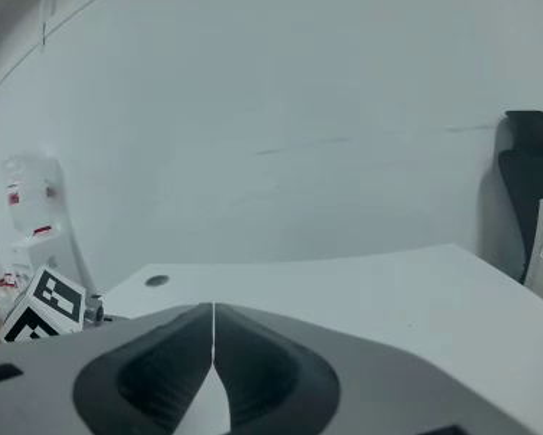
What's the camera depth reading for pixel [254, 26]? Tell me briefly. Relative to the camera, pixel [254, 26] sits at a depth of 64 centimetres.
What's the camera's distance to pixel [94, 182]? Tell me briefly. In this image, the depth of pixel [94, 182] is roughly 81 centimetres.
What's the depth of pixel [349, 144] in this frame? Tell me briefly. From where the picture was taken, pixel [349, 144] is about 74 centimetres away.
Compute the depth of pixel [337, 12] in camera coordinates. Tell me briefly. The z-distance from the camera to pixel [337, 12] is 62 centimetres.
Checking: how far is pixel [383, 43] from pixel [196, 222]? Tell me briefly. The real-world distance between pixel [383, 43] and pixel [196, 222] is approximately 99 centimetres.
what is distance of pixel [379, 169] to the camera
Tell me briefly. From where the picture was taken, pixel [379, 169] is about 75 centimetres away.
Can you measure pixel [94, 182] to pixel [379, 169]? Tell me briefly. A string stretched from pixel [94, 182] to pixel [379, 169] would measure 123 centimetres.
